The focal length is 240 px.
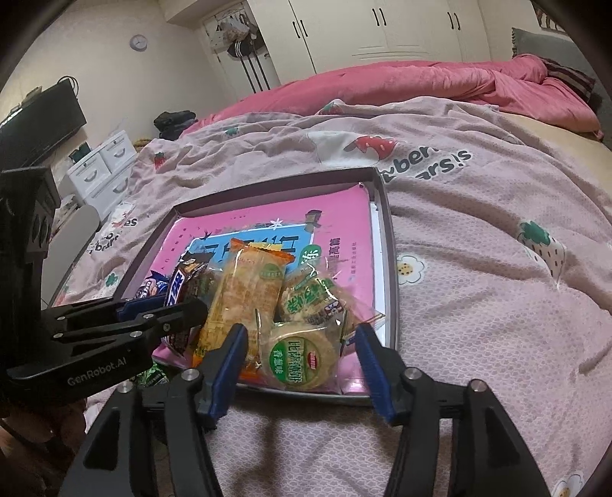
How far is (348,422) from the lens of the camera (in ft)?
0.377

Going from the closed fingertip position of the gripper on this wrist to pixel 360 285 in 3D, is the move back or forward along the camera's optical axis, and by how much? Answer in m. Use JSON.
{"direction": "forward", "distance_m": 0.045}

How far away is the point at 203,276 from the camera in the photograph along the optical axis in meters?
0.160

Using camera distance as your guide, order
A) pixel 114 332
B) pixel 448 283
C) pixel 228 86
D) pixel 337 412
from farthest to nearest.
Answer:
pixel 228 86 → pixel 448 283 → pixel 337 412 → pixel 114 332

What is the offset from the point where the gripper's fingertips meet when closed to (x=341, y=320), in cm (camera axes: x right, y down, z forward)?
(2.1, -0.6, 0.3)

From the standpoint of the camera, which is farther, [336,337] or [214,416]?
[336,337]

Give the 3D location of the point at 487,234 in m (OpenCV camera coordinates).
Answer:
(0.163, -0.029, 0.159)

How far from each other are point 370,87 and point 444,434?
70.2 cm

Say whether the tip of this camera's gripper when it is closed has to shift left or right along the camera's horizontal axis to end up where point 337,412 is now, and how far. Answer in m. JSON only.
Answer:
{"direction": "right", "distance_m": 0.019}

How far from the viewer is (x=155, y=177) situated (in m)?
0.553

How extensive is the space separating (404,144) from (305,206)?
5.96 inches

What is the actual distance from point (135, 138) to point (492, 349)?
236.7 cm

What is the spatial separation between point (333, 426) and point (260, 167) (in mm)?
374

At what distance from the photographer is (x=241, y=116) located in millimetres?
532

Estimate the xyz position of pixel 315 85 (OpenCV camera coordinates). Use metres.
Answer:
(0.036, -0.543, 0.545)

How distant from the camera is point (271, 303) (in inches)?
6.00

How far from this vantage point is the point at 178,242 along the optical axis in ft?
0.972

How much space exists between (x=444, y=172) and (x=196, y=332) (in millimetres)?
283

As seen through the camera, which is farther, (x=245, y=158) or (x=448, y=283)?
(x=245, y=158)

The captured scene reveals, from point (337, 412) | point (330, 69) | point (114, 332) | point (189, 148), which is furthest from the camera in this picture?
point (330, 69)

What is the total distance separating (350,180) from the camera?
0.250m

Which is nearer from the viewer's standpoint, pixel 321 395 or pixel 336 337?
pixel 321 395

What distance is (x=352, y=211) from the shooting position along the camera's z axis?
0.753 feet

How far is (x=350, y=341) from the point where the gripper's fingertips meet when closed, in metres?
0.030

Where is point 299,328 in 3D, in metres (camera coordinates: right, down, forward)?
(-0.002, 0.032, 0.120)

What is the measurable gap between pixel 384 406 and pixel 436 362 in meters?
0.072

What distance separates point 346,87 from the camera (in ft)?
1.611
